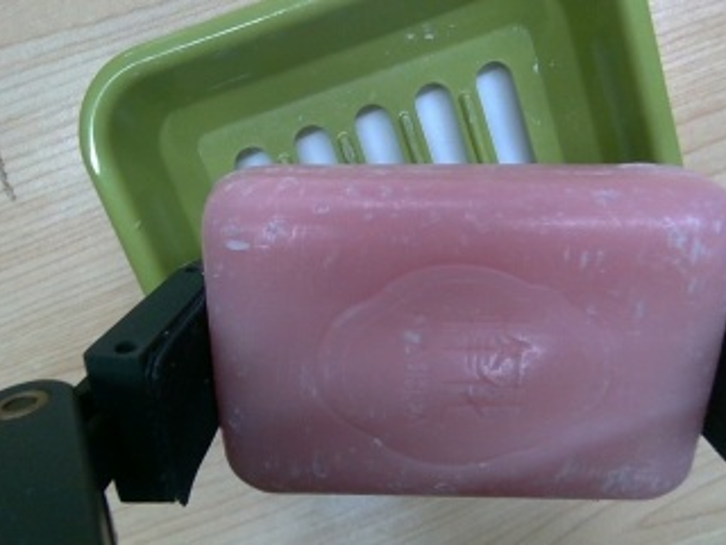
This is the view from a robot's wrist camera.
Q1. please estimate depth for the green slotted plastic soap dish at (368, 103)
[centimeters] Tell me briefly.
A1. Around 13.2 centimeters.

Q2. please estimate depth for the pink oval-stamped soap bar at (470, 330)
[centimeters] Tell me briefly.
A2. Around 6.5 centimeters.

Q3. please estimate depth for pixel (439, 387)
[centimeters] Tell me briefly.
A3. Around 6.8 centimeters.

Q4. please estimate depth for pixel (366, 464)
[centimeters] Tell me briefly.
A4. Around 7.4 centimeters.

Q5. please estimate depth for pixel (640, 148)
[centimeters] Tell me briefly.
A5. Around 11.1 centimeters.

